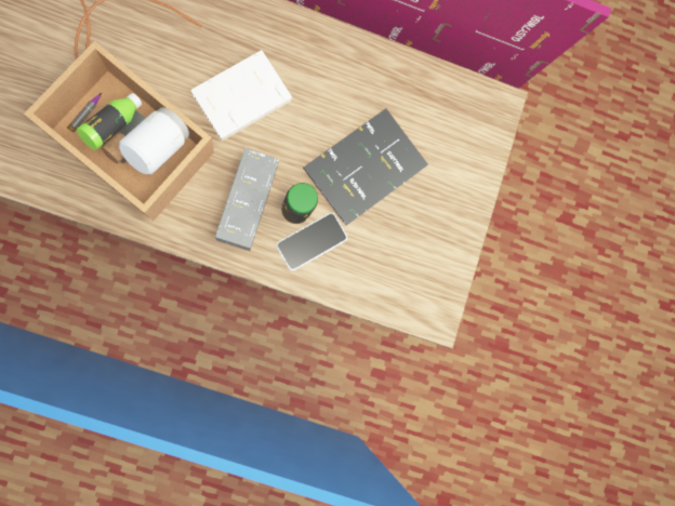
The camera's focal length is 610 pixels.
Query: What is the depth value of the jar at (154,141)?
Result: 1.16 meters
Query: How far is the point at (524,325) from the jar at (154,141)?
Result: 1.42 meters
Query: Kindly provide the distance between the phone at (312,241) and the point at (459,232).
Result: 0.34 meters
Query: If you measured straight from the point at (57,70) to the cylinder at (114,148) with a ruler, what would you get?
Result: 0.27 meters
